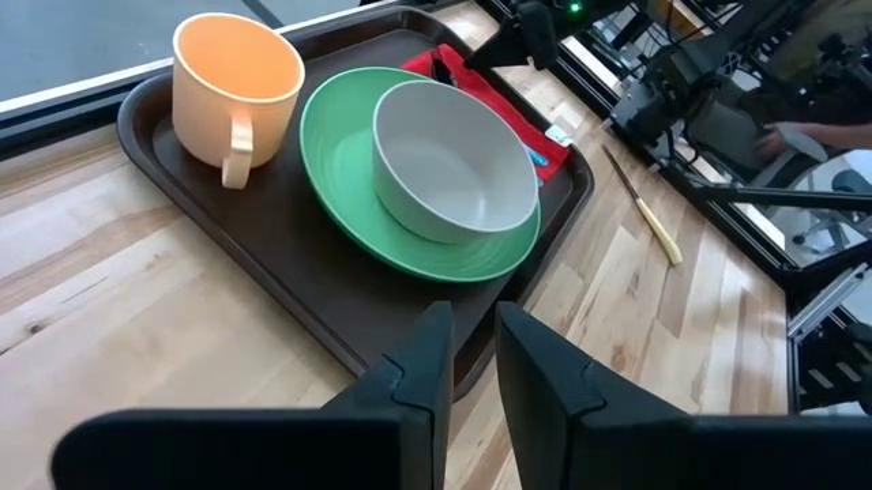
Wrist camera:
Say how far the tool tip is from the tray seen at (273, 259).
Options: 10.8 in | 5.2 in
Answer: 10.8 in
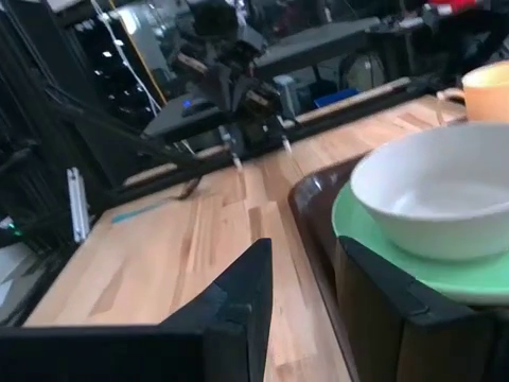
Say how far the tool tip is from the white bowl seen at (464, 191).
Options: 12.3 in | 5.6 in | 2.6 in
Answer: 12.3 in
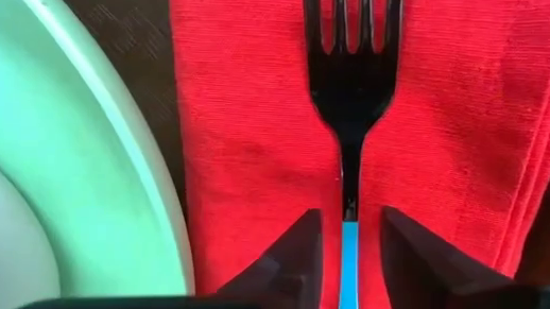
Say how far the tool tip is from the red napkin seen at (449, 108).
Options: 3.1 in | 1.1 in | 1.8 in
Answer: 1.8 in
